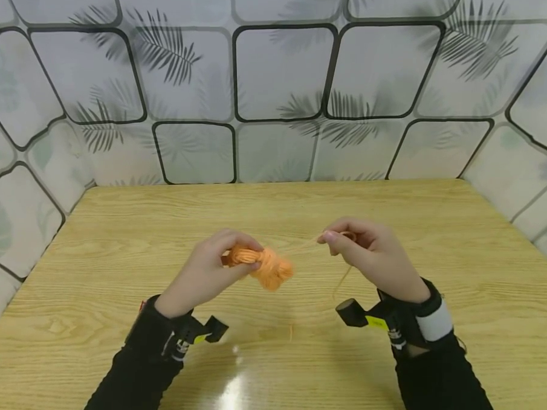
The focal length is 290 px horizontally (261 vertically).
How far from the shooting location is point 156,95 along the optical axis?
590 mm

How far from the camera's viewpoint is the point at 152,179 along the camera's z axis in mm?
727

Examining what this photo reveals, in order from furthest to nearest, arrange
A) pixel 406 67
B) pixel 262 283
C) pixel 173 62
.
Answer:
pixel 406 67 > pixel 173 62 > pixel 262 283

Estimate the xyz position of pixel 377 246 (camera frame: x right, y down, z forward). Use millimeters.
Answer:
(104, 47, 310)

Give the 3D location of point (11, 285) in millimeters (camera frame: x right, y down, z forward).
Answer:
(-463, 159, 462)

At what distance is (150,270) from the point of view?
532 millimetres

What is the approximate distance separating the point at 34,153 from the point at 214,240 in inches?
18.87

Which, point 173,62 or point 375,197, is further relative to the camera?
point 375,197

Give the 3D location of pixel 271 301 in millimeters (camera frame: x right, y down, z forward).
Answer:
(-5, 184, 504)

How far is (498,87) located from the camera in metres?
0.652

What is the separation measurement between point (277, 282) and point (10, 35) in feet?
2.168

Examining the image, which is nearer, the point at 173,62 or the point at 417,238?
the point at 173,62

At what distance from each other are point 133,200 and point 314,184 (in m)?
0.461

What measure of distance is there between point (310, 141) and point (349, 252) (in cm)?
44.8

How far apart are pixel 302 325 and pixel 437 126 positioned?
578mm

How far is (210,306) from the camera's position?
1.608 feet

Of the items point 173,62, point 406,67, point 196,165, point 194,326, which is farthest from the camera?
point 196,165

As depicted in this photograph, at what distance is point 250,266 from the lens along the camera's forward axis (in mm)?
350

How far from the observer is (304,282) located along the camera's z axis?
21.49 inches

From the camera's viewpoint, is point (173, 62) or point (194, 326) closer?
point (194, 326)

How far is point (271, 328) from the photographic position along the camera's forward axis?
46.6 cm

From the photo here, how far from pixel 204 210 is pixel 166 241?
12.5cm

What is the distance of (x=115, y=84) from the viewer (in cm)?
54.7
